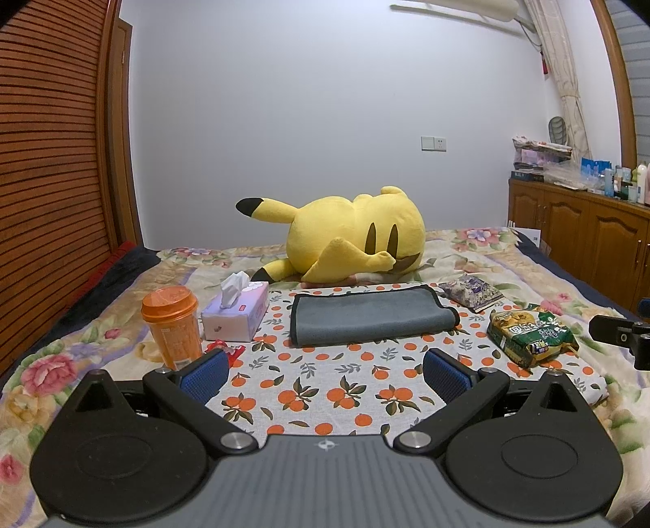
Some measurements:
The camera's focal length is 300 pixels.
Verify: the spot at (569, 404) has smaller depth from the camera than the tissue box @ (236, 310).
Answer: Yes
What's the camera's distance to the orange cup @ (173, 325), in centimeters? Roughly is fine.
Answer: 36
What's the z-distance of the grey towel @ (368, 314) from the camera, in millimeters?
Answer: 575
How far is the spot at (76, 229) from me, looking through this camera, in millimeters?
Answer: 649
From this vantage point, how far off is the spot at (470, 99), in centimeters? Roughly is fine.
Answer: 160
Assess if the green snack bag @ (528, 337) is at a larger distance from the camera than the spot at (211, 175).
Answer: No
